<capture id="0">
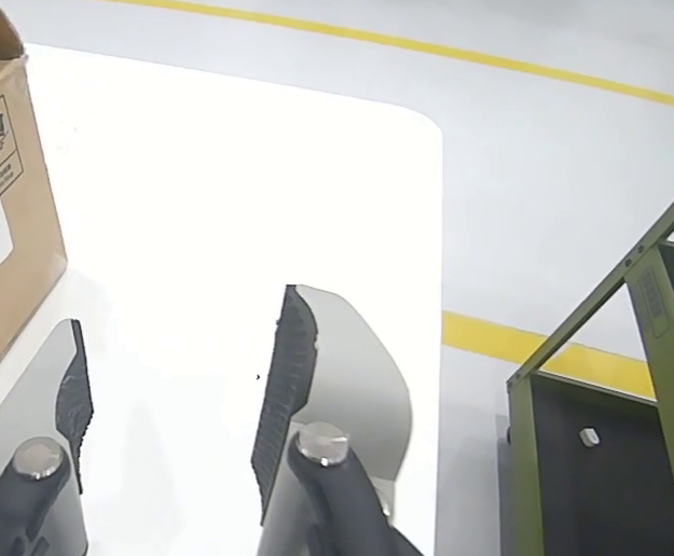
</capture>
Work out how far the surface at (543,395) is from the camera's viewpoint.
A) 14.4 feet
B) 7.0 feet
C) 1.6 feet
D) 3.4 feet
D) 3.4 feet

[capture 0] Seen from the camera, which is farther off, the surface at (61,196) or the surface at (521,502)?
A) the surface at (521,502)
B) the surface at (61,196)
A) the surface at (521,502)

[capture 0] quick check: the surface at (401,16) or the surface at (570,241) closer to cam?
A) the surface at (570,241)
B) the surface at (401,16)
A) the surface at (570,241)

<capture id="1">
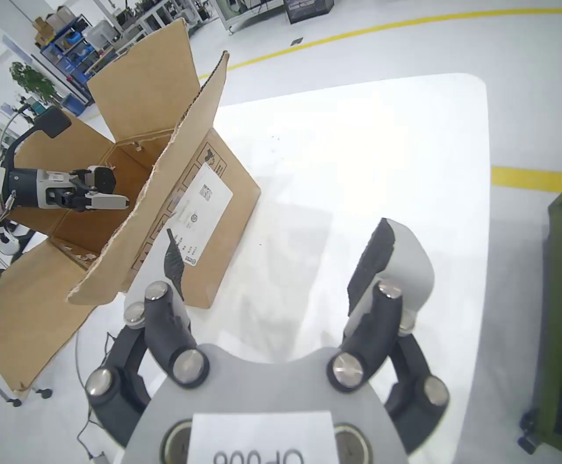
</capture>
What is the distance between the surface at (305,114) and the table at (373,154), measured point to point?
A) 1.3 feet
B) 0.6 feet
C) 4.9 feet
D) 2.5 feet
B) 0.6 feet

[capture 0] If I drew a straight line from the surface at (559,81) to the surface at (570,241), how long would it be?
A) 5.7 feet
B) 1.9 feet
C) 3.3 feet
C) 3.3 feet

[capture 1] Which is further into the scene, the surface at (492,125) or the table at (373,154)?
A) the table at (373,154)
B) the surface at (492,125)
B) the surface at (492,125)

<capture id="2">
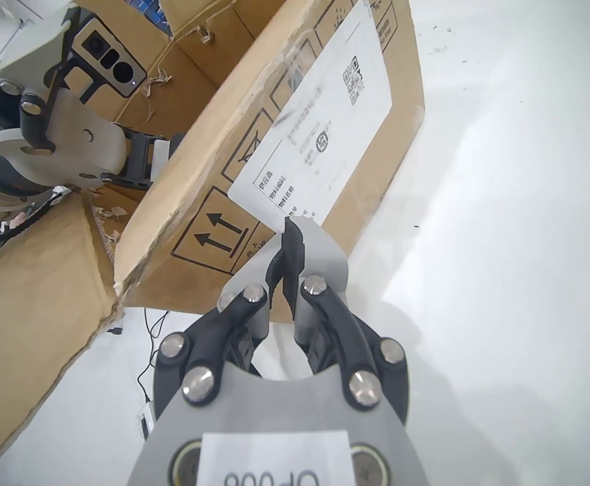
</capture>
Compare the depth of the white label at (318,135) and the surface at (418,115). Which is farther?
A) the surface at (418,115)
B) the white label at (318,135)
A) the surface at (418,115)

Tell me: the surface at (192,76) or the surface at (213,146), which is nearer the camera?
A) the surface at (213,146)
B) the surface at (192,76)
A) the surface at (213,146)

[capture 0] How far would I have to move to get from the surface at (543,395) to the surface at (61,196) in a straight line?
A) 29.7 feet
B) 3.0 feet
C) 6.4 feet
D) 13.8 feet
B) 3.0 feet

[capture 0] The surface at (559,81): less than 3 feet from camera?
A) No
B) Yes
A) No

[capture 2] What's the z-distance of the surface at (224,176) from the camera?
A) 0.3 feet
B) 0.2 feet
A) 0.3 feet

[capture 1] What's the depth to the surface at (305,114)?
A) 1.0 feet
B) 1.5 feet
B) 1.5 feet

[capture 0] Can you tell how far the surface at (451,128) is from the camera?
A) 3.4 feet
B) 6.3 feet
B) 6.3 feet

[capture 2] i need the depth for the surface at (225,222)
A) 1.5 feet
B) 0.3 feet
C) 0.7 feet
B) 0.3 feet

